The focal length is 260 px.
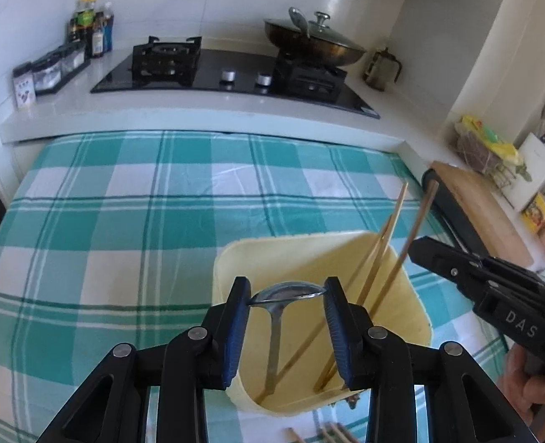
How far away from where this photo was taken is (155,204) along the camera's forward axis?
1.145ft

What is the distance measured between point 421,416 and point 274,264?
0.286 meters

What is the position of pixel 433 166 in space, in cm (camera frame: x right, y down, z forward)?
(37.7, -12.9, 51.2)

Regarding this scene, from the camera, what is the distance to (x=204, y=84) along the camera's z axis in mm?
520

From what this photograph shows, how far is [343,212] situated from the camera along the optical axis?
16.81 inches

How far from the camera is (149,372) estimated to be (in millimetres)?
63

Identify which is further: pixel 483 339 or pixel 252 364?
pixel 483 339

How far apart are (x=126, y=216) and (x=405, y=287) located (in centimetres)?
35.2

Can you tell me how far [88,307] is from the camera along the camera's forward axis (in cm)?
22.9

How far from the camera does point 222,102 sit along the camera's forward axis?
1.577 ft

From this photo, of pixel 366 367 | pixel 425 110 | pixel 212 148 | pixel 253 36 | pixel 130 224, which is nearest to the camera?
pixel 366 367

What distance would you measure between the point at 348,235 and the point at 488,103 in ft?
2.974

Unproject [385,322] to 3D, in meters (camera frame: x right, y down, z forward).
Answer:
(0.103, 0.093, 0.208)

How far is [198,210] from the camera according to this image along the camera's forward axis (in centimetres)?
36.1

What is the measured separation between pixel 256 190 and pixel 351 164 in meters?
0.244

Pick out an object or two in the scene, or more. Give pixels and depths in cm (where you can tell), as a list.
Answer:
- lidded wok [312, 39]: 51.6 cm
- checked cloth [121, 214]: 32.2 cm
- bin [404, 303]: 19.7 cm
- hob [225, 68]
- spoon [273, 343]

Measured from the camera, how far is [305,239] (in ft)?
0.690

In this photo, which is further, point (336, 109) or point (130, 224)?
point (336, 109)
